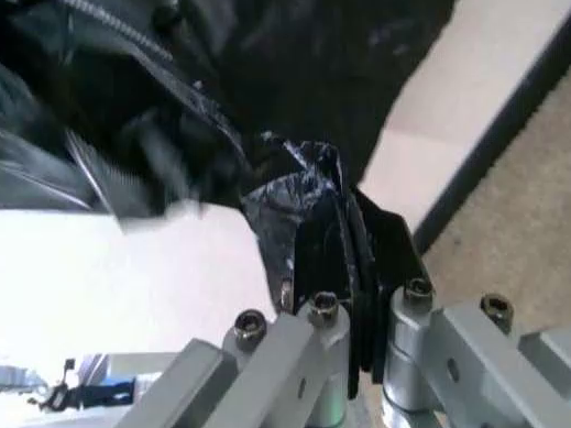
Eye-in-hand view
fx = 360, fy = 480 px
How far back from the lens is the surface at <518, 173>?
A: 80.7 centimeters
B: 48.3 centimeters
=> B
Length of the straight line joining the surface at <10, 256> and the surface at <497, 162>?
A: 37.9 centimeters
B: 116.2 centimeters
C: 66.3 centimeters
=> C
Is the surface at <21, 271> out past 20 centimeters from the camera?
A: Yes
B: No
=> A
Can you see whether the surface at <10, 256> or the surface at <486, 189> is farther from the camera?
A: the surface at <10, 256>
B: the surface at <486, 189>
=> B
How far off is the surface at <497, 162> from whoever took this picture?
A: 26.3 centimeters
B: 51.1 centimeters
=> B
How far is the surface at <87, 317> from the surface at <21, 271>?
A: 45.0 centimeters
B: 90.2 centimeters
C: 22.4 centimeters
D: 11.2 centimeters
=> D
